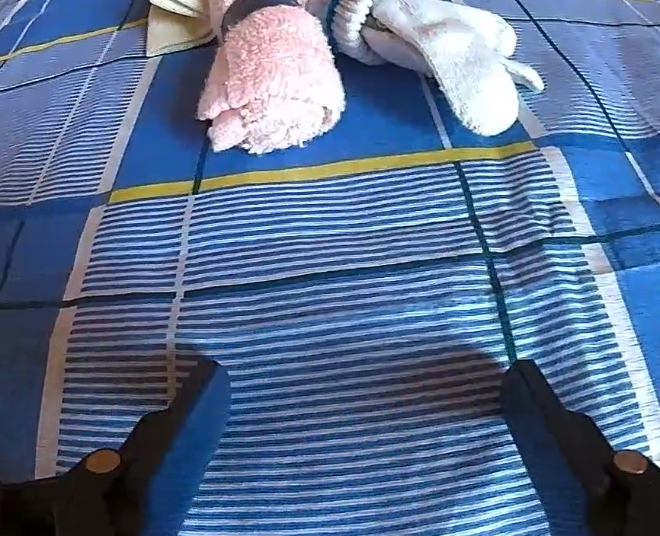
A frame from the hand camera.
(1) what's the gap in depth from pixel (474, 489) to the fluffy pink rolled socks at (273, 59)
Solution: Roughly 4.7 cm.
(2) what's the gap in depth from pixel (446, 412) to the blue plaid bed at (376, 280)
Solution: Roughly 2.3 cm.
(3) what's the gap in depth from pixel (400, 343) to pixel (88, 62)
Solution: Roughly 10.6 cm.
(4) what is distance of pixel (410, 199) to the camera
Solution: Roughly 15.5 cm.
(5) For this image, determine the depth of pixel (272, 151).
Solution: Roughly 17.4 cm.
(6) What is the distance between the camera and pixel (426, 148)?
Solution: Roughly 16.9 cm.
(7) Quick check: how far is the blue plaid bed at (376, 280) from the fluffy pink rolled socks at (273, 59)?
Solution: Roughly 8.4 cm.
